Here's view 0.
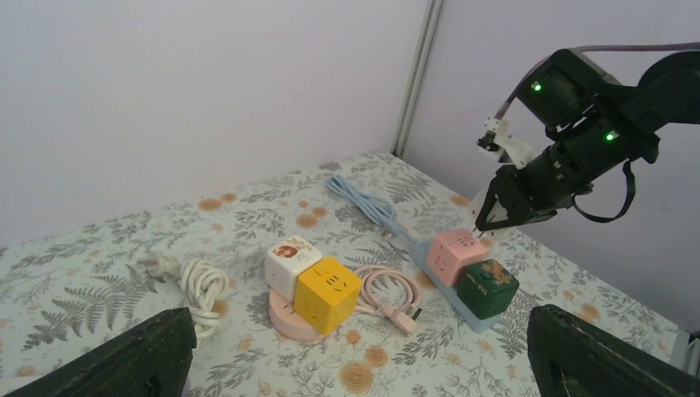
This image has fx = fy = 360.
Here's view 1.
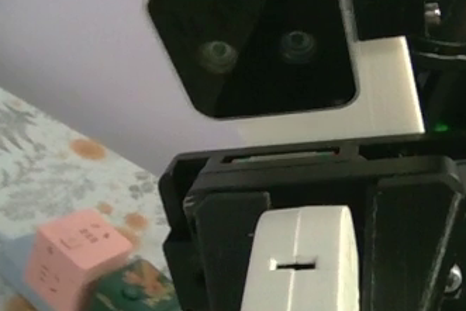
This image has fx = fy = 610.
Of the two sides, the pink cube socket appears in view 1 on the left.
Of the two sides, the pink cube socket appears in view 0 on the right.
